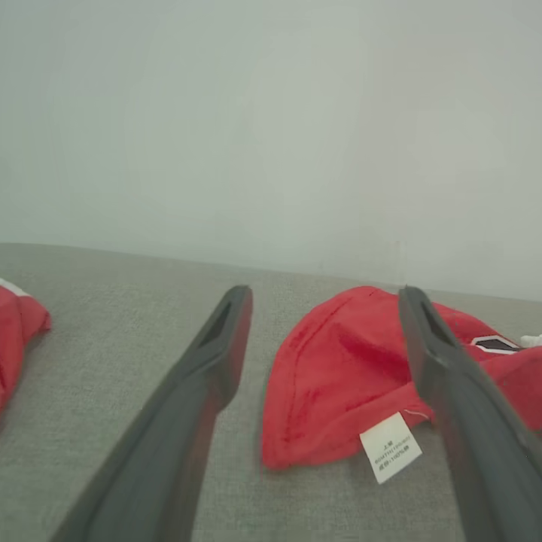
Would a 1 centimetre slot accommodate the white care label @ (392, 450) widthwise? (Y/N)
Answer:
N.
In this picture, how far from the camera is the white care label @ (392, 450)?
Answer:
Approx. 186 millimetres.
